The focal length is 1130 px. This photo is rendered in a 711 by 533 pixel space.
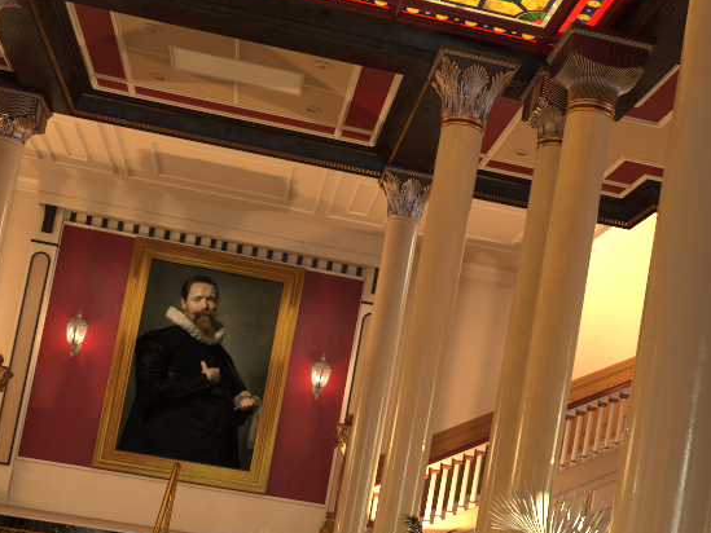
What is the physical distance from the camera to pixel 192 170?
1547 cm

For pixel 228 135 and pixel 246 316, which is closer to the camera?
pixel 228 135

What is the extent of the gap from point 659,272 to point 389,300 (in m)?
8.82

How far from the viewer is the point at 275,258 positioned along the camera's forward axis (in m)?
17.3

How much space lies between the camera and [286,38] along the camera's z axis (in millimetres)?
9790

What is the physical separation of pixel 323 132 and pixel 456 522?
15.7 ft

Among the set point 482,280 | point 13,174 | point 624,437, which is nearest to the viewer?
point 624,437

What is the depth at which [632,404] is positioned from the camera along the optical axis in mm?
3426

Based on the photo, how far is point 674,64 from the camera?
29.3ft

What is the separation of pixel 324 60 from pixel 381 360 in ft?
10.5

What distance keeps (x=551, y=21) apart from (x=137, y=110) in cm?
530

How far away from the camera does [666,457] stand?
326 cm

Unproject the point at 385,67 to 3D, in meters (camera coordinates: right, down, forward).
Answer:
(0.24, -1.68, 10.01)

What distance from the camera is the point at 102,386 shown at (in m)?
16.6

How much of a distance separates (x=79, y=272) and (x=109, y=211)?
39.6 inches

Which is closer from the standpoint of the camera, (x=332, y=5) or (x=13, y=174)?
(x=332, y=5)

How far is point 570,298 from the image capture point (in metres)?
8.31

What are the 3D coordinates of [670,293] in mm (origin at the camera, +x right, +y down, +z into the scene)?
(962, 80, 3413)

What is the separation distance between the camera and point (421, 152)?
1191 cm

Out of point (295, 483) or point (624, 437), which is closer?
point (624, 437)

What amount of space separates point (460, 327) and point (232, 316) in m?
3.53

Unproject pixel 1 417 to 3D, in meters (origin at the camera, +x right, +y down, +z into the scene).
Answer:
(-5.01, 2.17, 16.23)

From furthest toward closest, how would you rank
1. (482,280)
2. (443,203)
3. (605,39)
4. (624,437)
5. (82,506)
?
(482,280)
(82,506)
(443,203)
(605,39)
(624,437)
